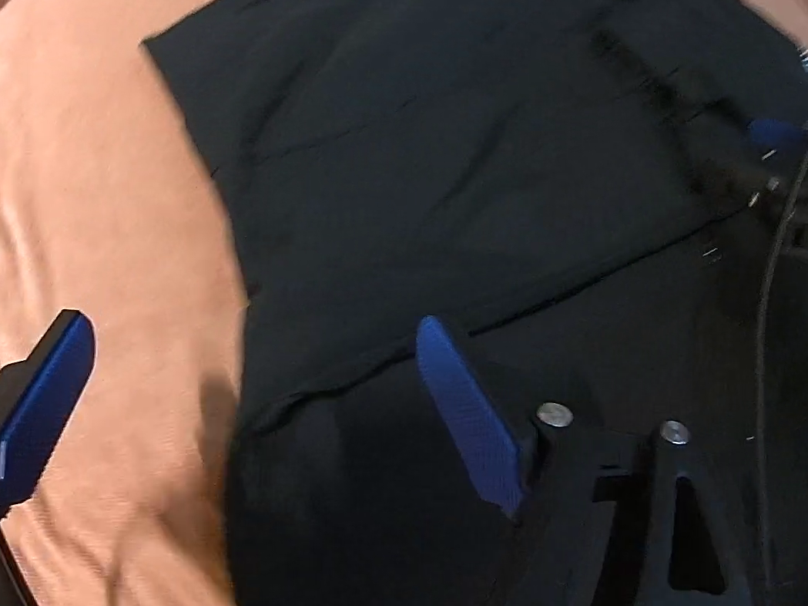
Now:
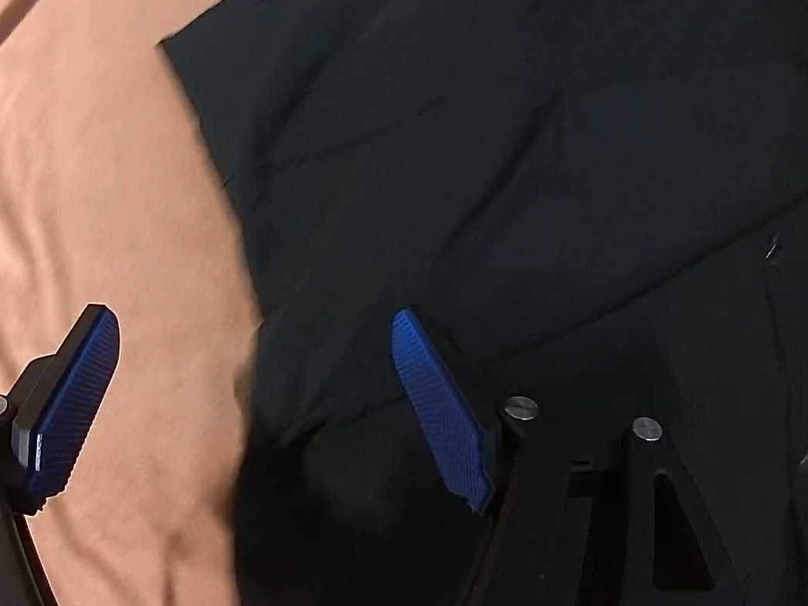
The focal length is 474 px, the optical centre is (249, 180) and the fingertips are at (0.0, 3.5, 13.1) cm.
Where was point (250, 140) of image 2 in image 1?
[235, 134]
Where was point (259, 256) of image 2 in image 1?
[245, 240]
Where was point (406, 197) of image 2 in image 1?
[380, 189]
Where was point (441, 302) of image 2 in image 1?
[411, 285]
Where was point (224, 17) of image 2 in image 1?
[206, 22]
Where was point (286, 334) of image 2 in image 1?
[268, 317]
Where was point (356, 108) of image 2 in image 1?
[333, 108]
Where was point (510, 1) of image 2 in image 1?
[472, 23]
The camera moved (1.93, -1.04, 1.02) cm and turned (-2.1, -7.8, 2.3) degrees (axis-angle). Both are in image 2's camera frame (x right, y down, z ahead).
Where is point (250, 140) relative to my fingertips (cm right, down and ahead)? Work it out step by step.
Match in image 1: (235, 134)
Lens distortion: small
Without the rotation = (235, 134) rotated by (2.1, 7.8, -2.3) degrees = (298, 115)
Shift in x = 298 − 250 = 48 px
Pixels from centre = 298 − 249 = 49 px
Depth = (focal length × move right − pixels from centre × move ahead) / shift = (474 × 1.93 − 49 × 1.02) / 48 = (914.82 − 49.98) / 48 = 864.84 / 48 = 18.0 cm
Right of the camera = (x − centre x) × depth / focal length = (250 − 249) × 18.0 / 474 = 0.0 cm
Down from the camera = (y − centre y) × depth / focal length = (140 − 180) × 18.0 / 474 = -1.5 cm
From the fingertips = (right, down, depth) − fingertips = (0.0, -1.5, 18.0) − (0.0, 3.5, 13.1) = (0.0, -5.0, 4.9) cm
Between the fingers? no
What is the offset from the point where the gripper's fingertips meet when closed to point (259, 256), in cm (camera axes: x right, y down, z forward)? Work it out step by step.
Match in image 1: (245, 240)
Lens distortion: small
Without the rotation = (245, 240) rotated by (2.1, 7.8, -2.3) degrees = (312, 222)
Shift in x = 312 − 259 = 53 px
Pixels from centre = 312 − 249 = 63 px
Depth = (focal length × move right − pixels from centre × move ahead) / shift = (474 × 1.93 − 63 × 1.02) / 53 = (914.82 − 64.26) / 53 = 850.56 / 53 = 16.0 cm
Right of the camera = (x − centre x) × depth / focal length = (259 − 249) × 16.0 / 474 = 0.3 cm
Down from the camera = (y − centre y) × depth / focal length = (256 − 180) × 16.0 / 474 = 2.6 cm
From the fingertips = (right, down, depth) − fingertips = (0.3, 2.6, 16.0) − (0.0, 3.5, 13.1) = (0.3, -0.9, 2.9) cm
Between the fingers? no
